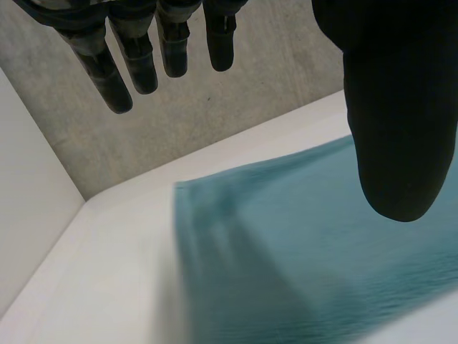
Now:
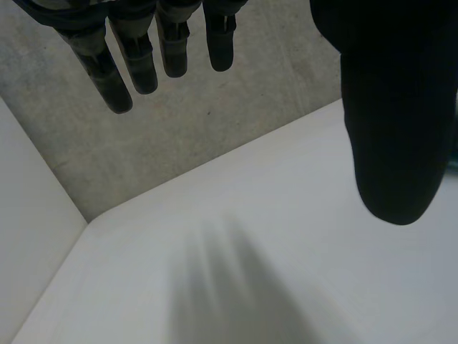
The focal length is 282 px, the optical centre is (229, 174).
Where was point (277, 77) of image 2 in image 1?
[278, 66]
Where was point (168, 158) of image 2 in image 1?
[167, 141]
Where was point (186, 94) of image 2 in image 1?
[187, 79]
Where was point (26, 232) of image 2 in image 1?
[26, 205]
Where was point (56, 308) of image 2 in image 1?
[55, 276]
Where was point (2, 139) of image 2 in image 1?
[4, 113]
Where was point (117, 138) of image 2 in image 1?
[117, 119]
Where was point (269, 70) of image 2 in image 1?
[270, 59]
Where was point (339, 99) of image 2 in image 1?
[339, 92]
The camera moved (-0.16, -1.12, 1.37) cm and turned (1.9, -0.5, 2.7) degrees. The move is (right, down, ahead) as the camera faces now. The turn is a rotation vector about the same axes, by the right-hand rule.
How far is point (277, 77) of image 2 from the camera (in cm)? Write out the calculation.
Match in image 1: (278, 66)
Lens distortion: small
With the camera's turn undone = (278, 66) rotated by (-1.9, 0.5, -2.7) degrees = (275, 74)
Parallax in y = 74 - 77 = -3 px, too small to triangulate
Estimated depth ≈ 64.3 cm
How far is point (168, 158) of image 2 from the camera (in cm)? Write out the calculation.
Match in image 1: (167, 141)
Lens distortion: small
With the camera's turn undone = (167, 141) rotated by (-1.9, 0.5, -2.7) degrees = (169, 153)
Parallax in y = 153 - 158 = -5 px, too small to triangulate
Estimated depth ≈ 64.5 cm
